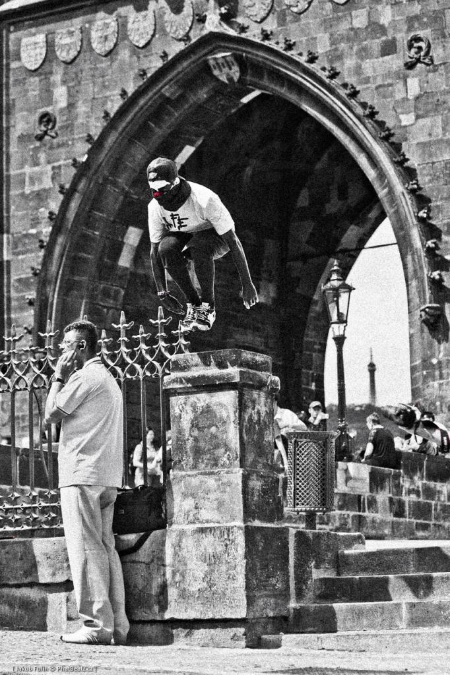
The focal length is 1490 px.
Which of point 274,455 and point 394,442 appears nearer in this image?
point 274,455

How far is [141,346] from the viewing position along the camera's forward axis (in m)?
9.88

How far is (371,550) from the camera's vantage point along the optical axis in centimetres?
1094

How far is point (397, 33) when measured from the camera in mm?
22281

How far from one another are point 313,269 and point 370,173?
269 inches

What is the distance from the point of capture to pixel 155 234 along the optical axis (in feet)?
34.5

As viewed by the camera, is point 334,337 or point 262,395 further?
point 334,337

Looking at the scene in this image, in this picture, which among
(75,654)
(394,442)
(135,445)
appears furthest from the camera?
(135,445)

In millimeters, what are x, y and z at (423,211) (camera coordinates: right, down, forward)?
(2827, -1801, 21250)

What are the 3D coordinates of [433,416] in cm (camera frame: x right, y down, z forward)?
(285, 108, 2033)

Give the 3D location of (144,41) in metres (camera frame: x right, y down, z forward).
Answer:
(-1.29, -4.77, 24.05)

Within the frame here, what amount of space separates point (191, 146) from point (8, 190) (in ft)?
10.8

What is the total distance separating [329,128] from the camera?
22094 millimetres

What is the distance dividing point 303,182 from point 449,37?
23.4 feet

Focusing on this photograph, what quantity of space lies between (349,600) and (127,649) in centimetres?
194

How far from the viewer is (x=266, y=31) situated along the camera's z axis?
22.8 metres

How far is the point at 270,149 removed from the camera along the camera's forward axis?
27297mm

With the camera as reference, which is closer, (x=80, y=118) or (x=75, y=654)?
(x=75, y=654)

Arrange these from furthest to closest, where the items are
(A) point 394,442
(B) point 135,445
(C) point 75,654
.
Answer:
(B) point 135,445
(A) point 394,442
(C) point 75,654

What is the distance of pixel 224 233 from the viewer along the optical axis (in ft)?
34.1

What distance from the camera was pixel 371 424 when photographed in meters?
18.6

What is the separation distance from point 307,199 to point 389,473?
11833mm

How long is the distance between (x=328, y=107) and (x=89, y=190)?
4.35m
